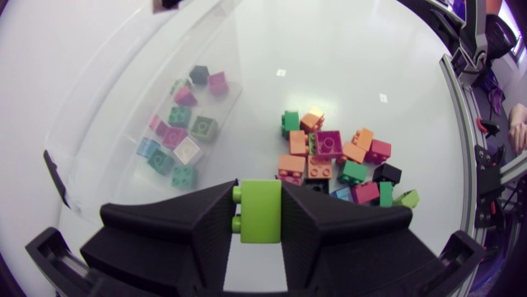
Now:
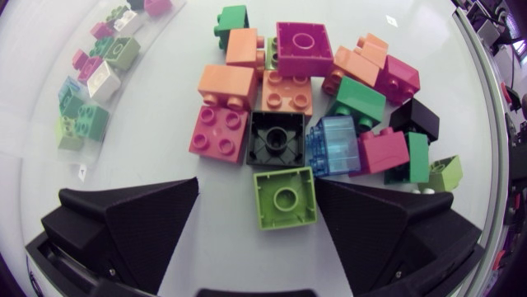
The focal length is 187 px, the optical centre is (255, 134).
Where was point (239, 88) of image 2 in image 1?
[299, 168]
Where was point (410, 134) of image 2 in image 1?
[380, 182]
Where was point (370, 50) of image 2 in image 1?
[362, 139]
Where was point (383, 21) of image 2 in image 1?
[377, 101]
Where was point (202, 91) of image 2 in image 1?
[280, 169]
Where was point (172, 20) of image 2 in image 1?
[235, 103]
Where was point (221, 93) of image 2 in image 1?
[289, 170]
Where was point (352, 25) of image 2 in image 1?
[355, 111]
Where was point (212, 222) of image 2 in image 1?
hidden
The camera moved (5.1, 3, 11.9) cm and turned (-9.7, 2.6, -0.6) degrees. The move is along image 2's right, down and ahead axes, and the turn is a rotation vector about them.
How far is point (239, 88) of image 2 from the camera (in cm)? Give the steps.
Match in image 1: (299, 168)
Lens distortion: small
Without the rotation = (299, 168) rotated by (9.7, -2.6, 0.6) degrees = (289, 136)
Shift in x = 289 - 239 = 50 px
Pixels from centre = 289 - 255 = 34 px
Depth = (focal length × move right - pixels from centre × move ahead) / shift = (187 × 5.1 - 34 × 11.9) / 50 = (953.7 - 404.6) / 50 = 549.1 / 50 = 11.0 cm
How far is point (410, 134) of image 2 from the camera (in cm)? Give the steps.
Match in image 1: (380, 182)
Lens distortion: too large to triangulate
Estimated depth ≈ 8.6 cm
